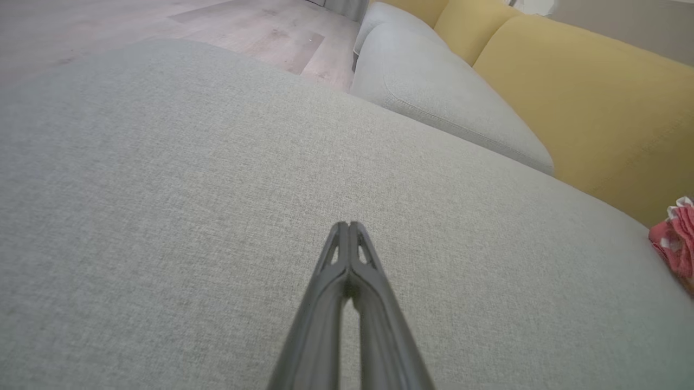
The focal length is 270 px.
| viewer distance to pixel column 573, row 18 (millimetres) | 1277 |
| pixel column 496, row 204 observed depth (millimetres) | 302 |
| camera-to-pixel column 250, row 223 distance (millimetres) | 179 |
